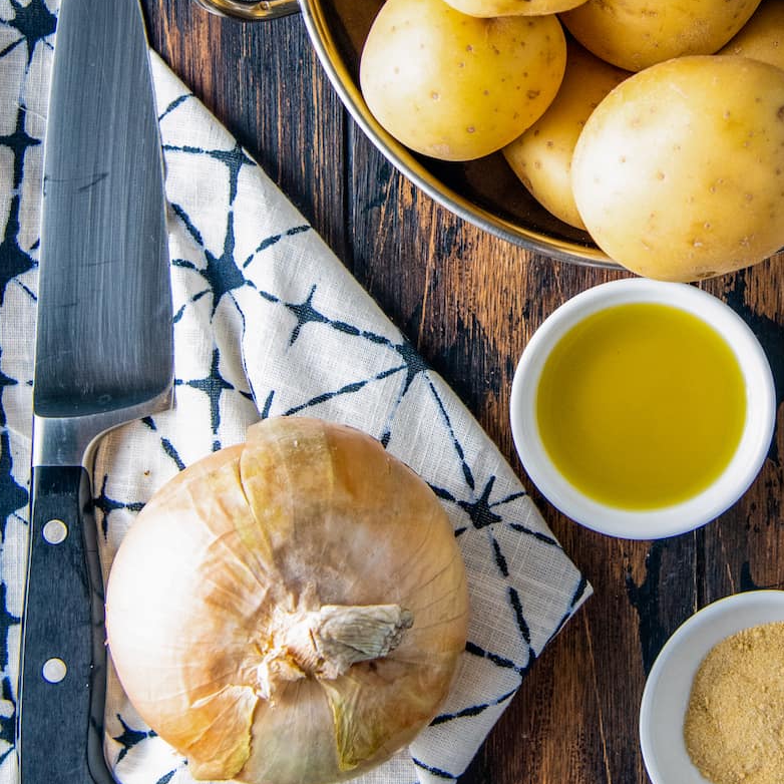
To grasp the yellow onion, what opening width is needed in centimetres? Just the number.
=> 9.8
